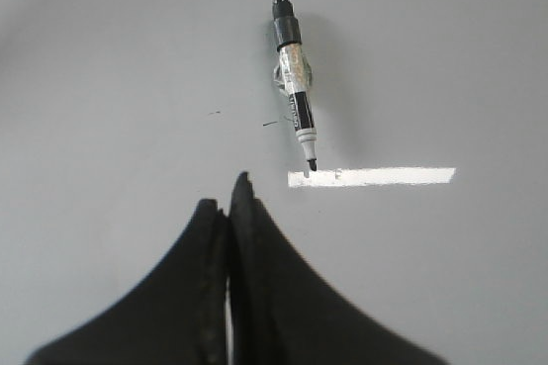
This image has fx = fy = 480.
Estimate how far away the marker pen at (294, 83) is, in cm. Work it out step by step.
Real size: about 2.6 cm
Endpoints: (277, 85), (311, 82)
Size in pixels = sqrt((311 - 277)^2 + (85 - 82)^2) = 34 px
Depth = focal length * real size / size in pixels = 480 * 2.6 / 34 = 36.7 cm
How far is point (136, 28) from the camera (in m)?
0.40
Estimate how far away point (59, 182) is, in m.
0.38
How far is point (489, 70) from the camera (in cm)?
37.8
